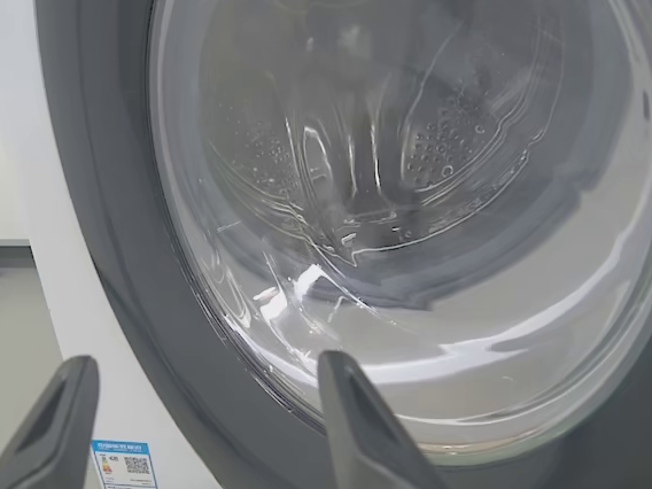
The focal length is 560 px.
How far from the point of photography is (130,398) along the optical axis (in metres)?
0.53

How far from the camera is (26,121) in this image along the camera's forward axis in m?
0.41

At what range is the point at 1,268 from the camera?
1.23 metres

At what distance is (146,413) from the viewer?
21.23 inches

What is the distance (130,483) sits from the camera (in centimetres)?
58.5

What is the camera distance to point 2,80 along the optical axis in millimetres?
397

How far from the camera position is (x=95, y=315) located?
48.9 centimetres
